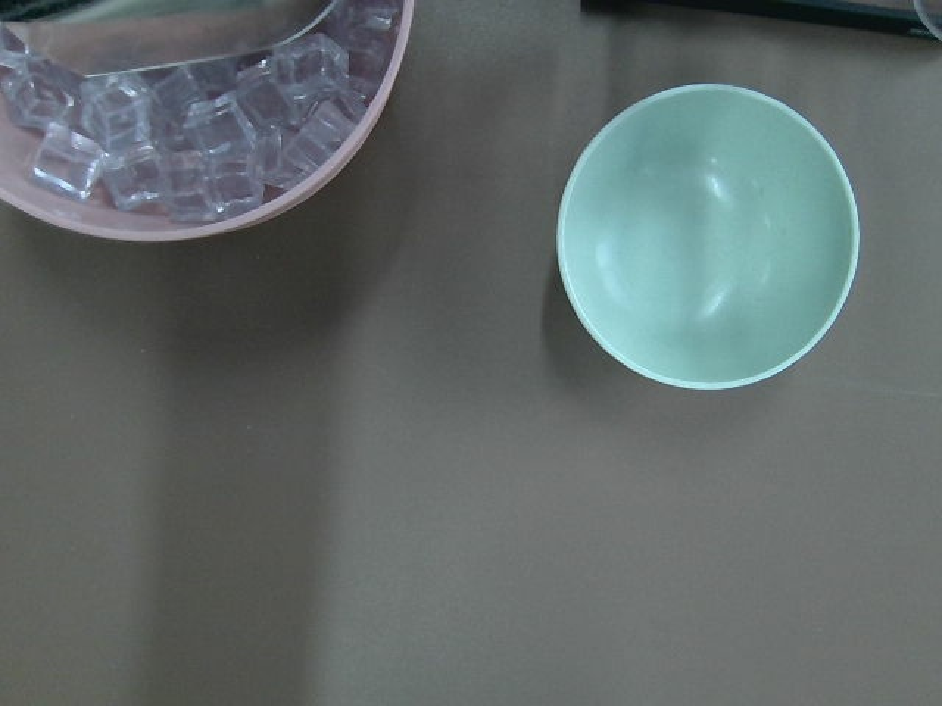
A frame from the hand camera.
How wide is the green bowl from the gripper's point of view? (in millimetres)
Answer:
About 137mm, judging by the image.
